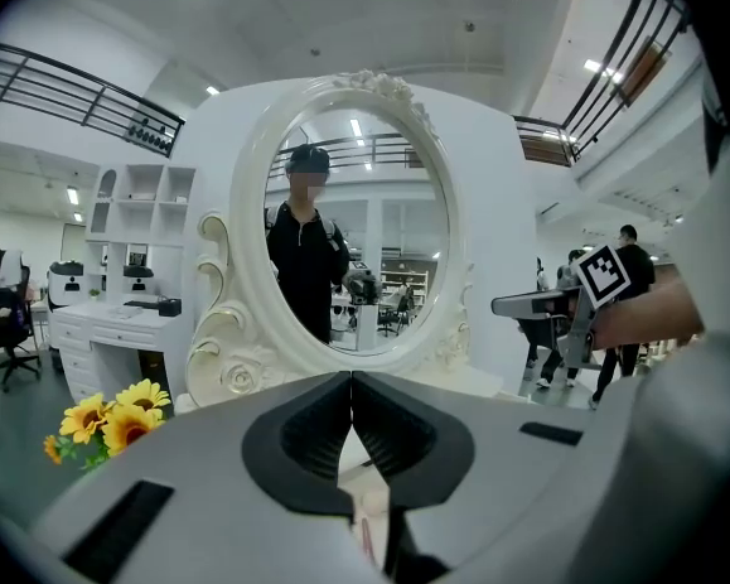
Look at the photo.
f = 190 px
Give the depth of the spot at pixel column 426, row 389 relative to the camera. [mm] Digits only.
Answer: 82
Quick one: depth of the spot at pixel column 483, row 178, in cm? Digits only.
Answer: 69.5
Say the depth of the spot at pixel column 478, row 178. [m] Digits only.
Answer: 0.699
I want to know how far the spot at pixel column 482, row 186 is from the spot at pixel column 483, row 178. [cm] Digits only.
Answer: 4.1
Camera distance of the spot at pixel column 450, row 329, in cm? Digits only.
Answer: 49.4
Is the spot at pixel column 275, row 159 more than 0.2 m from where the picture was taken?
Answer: Yes
